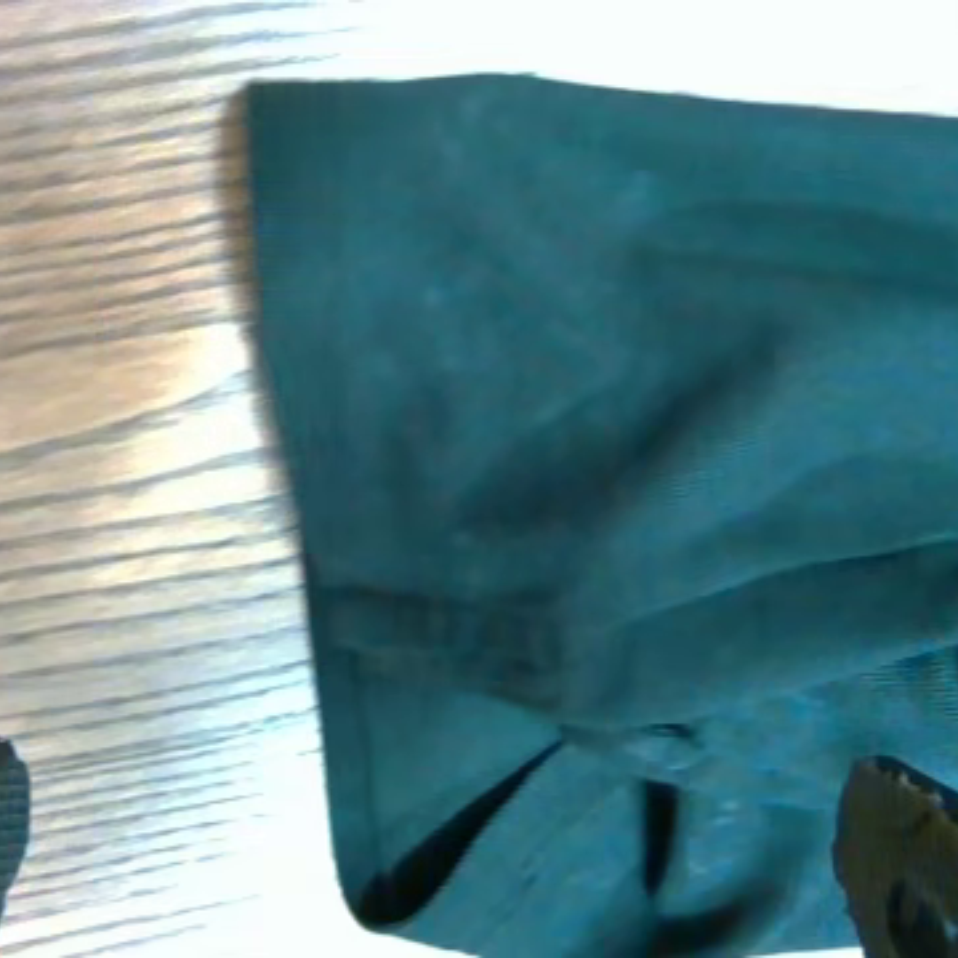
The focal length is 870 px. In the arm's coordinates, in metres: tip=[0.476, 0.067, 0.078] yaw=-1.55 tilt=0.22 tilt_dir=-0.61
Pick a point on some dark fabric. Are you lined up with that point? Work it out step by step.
Dark fabric: at (781, 389)
Where the gripper would land: (378, 531)
Error right in the image: about 0.081 m
Error up in the image: about 0.029 m
Image right, in the arm's axes = (cos(yaw), sin(yaw)) = (cos(-1.55), sin(-1.55)) = (0.021, -1.000)
Image up, in the arm's axes = (-sin(yaw), cos(yaw)) = (1.000, 0.021)
Move = error right * image right + error up * image up = 0.081 * (0.021, -1.000) + 0.029 * (1.000, 0.021) = (0.031, -0.080) m
Target = tip + move = (0.476, 0.067) + (0.031, -0.080) = (0.507, -0.013) m
Distance to move = sqrt(0.031^2 + (-0.080)^2) = 0.086 m
Lined up (within 0.02 m)? 0.086 >= 0.02, so no
